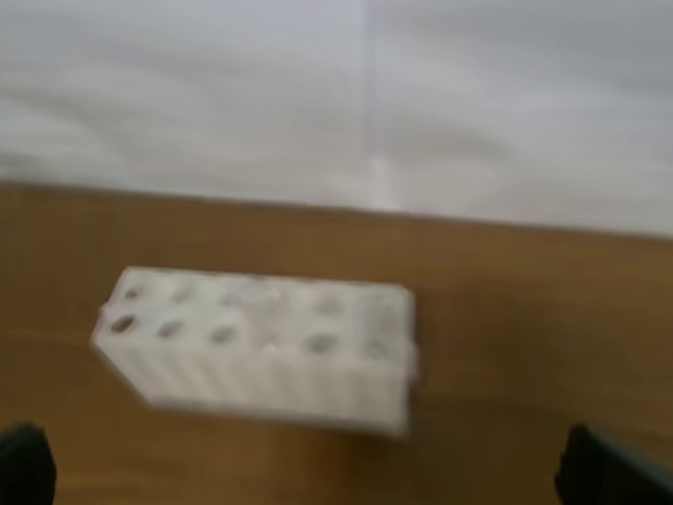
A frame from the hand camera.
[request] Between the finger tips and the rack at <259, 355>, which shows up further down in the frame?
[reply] The finger tips.
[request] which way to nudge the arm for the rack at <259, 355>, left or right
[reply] Left.
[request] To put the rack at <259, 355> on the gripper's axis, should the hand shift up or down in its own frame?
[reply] Down.
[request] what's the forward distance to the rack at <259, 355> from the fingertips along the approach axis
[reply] 6.6 inches.
